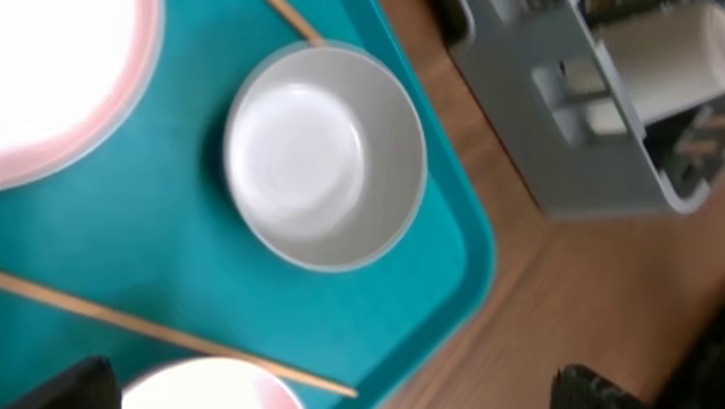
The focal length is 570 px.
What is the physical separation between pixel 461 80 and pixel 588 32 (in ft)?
0.337

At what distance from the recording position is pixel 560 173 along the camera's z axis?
412 millimetres

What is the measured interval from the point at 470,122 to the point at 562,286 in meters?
0.158

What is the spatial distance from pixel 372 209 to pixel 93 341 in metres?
0.171

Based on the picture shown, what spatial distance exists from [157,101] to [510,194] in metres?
0.266

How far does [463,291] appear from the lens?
0.405 m

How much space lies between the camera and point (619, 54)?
36.3 cm

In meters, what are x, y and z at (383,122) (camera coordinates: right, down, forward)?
(0.012, -0.050, 0.343)

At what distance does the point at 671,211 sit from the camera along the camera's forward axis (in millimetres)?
371

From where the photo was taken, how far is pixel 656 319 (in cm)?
52.5

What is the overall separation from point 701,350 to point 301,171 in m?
0.436

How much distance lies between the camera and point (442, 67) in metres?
0.402

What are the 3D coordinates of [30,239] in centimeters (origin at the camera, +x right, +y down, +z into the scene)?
(-16.4, 1.7, 27.2)

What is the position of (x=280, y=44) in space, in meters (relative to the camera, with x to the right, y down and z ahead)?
(-0.050, -0.097, 0.336)

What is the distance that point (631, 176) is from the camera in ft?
1.219

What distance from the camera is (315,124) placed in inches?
13.48

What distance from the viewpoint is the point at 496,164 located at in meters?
0.429

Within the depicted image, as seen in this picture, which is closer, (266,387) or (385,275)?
(266,387)

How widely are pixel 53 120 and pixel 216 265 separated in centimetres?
11.4

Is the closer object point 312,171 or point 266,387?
point 266,387

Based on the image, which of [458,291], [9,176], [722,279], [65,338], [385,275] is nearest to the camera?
[9,176]

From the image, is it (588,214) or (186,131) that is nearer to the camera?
(186,131)

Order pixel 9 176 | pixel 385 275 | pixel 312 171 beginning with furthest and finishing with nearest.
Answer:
pixel 385 275 → pixel 312 171 → pixel 9 176
